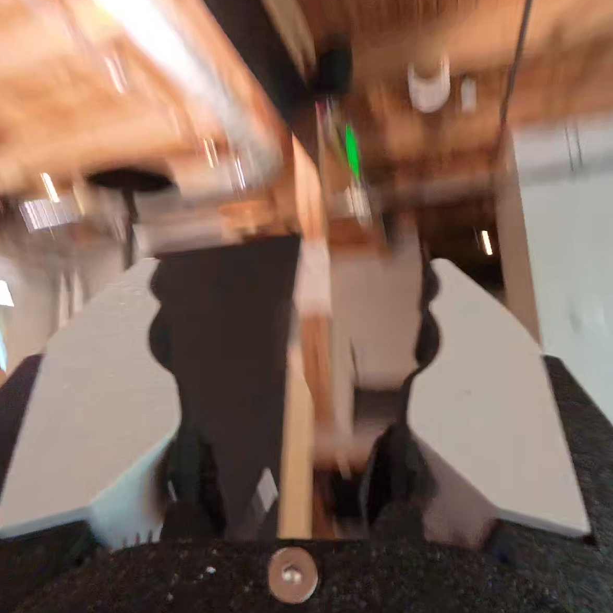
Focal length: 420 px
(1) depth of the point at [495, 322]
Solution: 9.9 centimeters
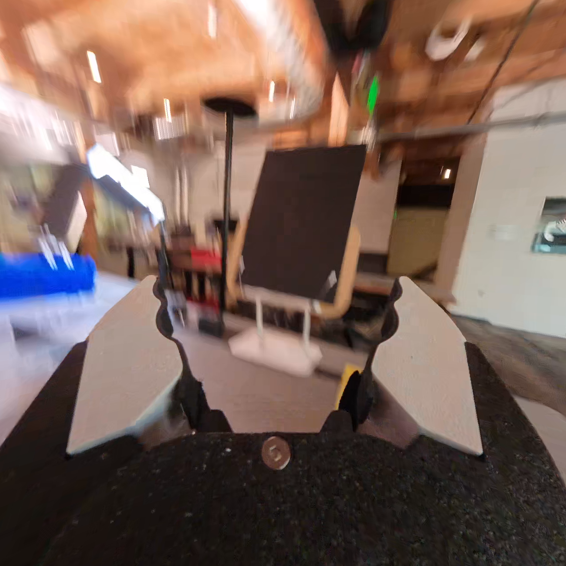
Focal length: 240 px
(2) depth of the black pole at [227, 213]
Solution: 180.7 centimeters
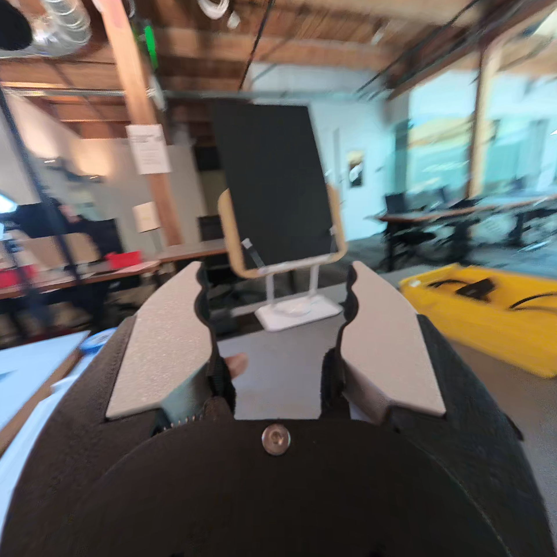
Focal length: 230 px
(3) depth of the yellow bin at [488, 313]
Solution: 42.0 centimeters
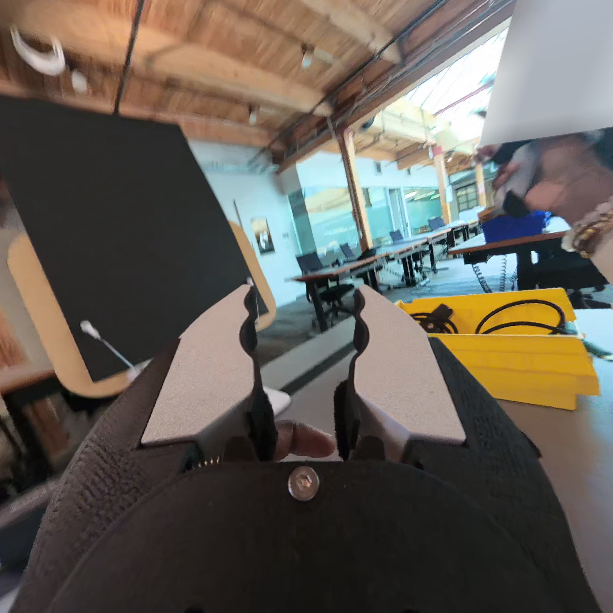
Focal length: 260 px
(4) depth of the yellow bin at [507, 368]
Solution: 33.4 centimeters
